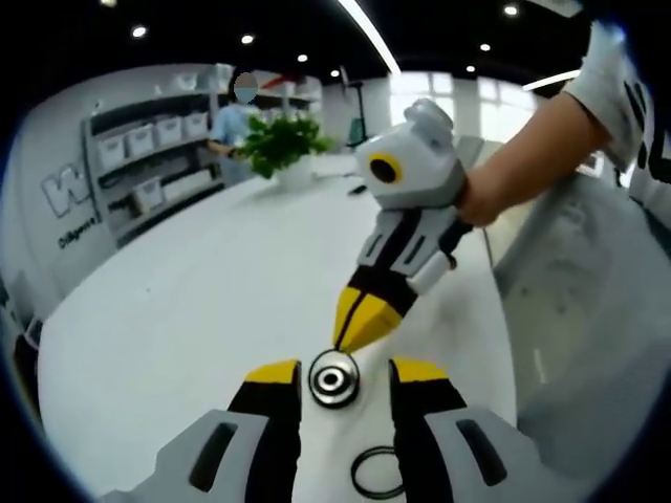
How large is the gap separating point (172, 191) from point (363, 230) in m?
2.33

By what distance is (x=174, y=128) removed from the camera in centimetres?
139.5

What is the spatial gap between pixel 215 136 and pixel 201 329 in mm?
1767

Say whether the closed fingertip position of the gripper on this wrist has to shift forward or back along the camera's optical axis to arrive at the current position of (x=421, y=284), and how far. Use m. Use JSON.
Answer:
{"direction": "forward", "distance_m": 0.025}

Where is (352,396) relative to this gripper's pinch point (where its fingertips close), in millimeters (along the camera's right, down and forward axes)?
(6, 55, 41)

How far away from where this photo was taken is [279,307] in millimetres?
272

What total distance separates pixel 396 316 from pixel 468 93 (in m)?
5.50

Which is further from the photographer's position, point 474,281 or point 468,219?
point 474,281

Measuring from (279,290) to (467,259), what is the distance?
0.953 ft

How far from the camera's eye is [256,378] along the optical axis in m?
0.08

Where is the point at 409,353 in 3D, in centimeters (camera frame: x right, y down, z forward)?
(6.7, 9.4, 19.6)

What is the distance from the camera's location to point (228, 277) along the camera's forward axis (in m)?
0.35

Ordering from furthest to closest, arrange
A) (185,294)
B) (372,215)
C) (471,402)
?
(372,215) > (185,294) > (471,402)

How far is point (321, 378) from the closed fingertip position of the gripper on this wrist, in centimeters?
6.8

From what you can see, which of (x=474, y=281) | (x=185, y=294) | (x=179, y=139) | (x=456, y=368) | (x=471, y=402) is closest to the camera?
(x=471, y=402)

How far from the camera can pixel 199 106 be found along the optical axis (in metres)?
1.84

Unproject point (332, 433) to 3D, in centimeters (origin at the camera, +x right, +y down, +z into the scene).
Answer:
(-0.6, 13.9, 13.6)

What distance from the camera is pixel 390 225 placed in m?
0.19

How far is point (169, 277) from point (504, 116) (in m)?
5.74

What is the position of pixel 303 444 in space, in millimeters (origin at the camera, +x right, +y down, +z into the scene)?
(-29, 147, 128)

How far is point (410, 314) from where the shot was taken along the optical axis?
239mm

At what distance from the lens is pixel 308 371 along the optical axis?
18.3 centimetres

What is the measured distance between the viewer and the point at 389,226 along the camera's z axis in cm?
19.3

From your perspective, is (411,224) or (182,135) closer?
(411,224)

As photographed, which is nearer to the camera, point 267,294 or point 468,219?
point 468,219

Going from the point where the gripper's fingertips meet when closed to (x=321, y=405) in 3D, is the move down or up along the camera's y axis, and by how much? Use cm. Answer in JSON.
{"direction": "down", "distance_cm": 6.5}

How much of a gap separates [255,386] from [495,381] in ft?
0.66
